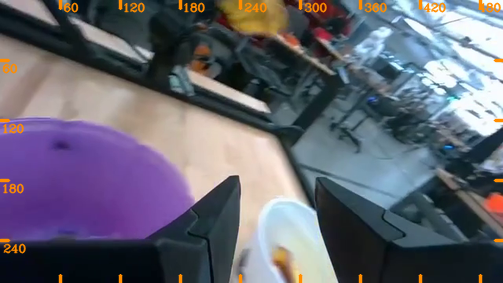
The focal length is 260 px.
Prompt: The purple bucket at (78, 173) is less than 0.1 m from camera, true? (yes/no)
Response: No.

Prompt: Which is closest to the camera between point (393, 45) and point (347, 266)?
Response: point (347, 266)

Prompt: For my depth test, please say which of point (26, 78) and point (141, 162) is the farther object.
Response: point (26, 78)

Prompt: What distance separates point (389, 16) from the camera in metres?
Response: 4.39

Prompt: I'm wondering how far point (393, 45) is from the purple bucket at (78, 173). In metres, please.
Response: 5.25

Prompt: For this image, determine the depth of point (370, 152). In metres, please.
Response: 4.49

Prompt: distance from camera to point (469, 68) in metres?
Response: 4.08

